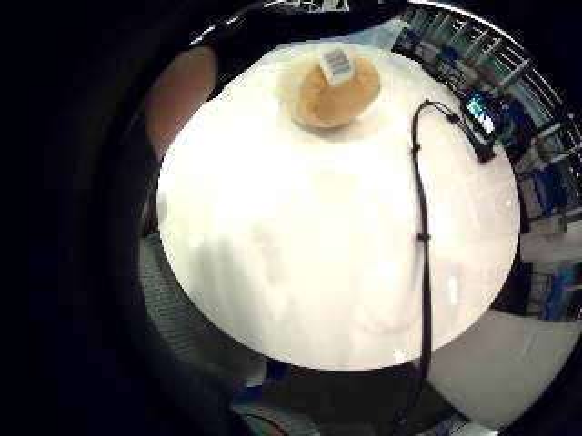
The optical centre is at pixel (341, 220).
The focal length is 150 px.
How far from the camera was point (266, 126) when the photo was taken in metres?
0.172

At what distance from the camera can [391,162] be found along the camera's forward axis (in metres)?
0.183

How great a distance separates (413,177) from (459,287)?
0.579ft

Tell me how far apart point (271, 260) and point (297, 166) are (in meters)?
0.109

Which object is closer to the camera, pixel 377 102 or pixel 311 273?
pixel 311 273

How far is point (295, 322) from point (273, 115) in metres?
0.279

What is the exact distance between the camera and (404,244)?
0.521 feet

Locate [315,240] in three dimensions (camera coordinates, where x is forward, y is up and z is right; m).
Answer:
(0.147, -0.021, -0.026)

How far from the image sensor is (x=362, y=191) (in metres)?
0.166

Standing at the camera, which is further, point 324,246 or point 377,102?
point 377,102

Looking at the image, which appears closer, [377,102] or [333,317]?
[333,317]

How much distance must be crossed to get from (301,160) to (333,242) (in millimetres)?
103

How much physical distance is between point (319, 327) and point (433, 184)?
0.235 metres

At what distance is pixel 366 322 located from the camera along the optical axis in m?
0.133

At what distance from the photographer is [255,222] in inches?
5.59

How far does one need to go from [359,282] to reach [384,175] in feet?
0.423

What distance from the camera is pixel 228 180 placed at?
0.147 meters

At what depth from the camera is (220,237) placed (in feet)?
0.433

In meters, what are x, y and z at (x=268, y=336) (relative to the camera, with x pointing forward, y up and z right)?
(0.115, -0.127, -0.079)

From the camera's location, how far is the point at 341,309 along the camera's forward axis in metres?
0.134

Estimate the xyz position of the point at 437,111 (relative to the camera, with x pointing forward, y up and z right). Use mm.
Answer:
(244, 261, 231)
